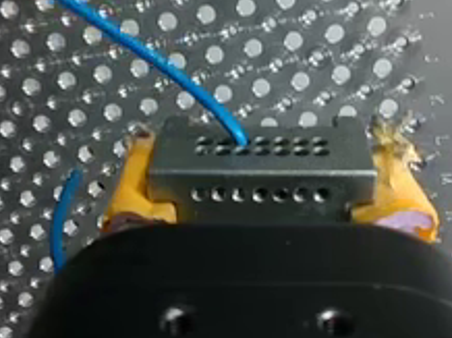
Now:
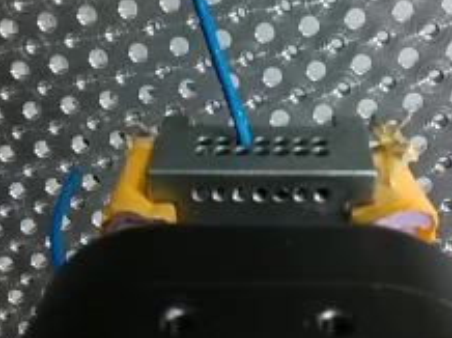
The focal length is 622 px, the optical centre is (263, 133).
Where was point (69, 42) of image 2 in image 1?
[40, 66]
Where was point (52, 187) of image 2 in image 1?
[28, 198]
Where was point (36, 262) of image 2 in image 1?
[14, 267]
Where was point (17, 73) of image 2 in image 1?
out of view
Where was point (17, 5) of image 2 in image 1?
out of view
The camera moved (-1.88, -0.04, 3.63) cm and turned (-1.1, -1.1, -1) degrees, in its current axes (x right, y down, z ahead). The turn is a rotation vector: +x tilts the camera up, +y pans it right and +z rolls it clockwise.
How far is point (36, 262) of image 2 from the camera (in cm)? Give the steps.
In image 1: (14, 267)
Lens distortion: small
Without the rotation = (14, 267) rotated by (1.1, 1.1, 1) degrees = (27, 249)
Parallax in y = 249 − 262 = -13 px
Pixels from centre = 249 − 133 = 116 px
Depth = (focal length × move down − pixels from centre × move ahead) / parallax = (622 × (-0.04) − 116 × 3.63) / (-13) = (-24.88 − 421.08) / (-13) = -445.96 / (-13) = 34.3 cm
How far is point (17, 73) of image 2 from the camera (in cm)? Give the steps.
In image 1: out of view, so can't triangulate
Depth ≈ 30.4 cm
